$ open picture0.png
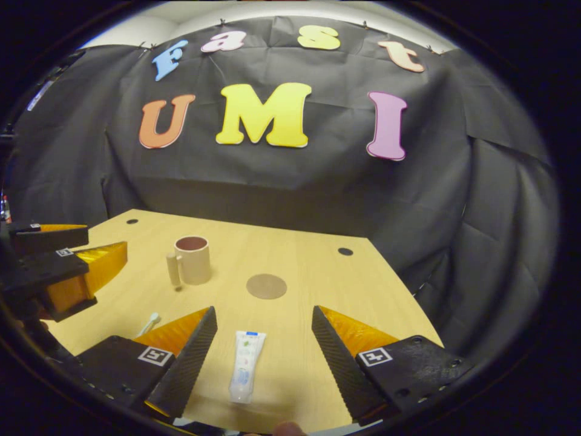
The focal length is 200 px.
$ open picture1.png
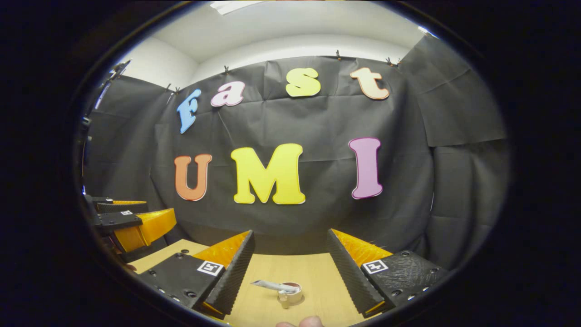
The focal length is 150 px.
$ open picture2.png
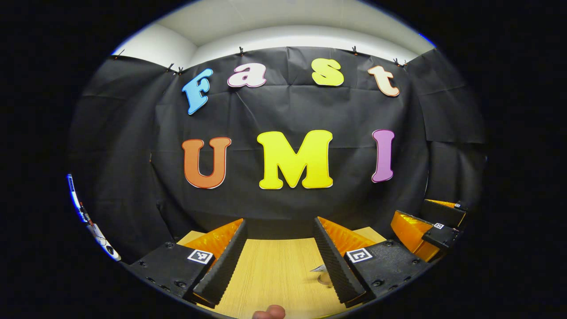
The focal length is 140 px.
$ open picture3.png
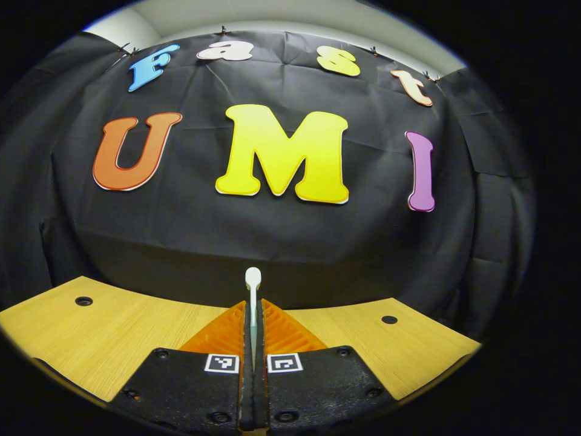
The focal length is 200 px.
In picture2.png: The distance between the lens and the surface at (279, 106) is 307 mm.
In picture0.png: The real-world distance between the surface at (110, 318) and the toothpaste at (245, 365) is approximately 282 mm.
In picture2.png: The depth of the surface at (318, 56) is 309 mm.
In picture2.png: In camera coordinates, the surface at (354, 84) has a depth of 307 mm.
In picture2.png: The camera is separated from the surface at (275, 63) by 314 mm.
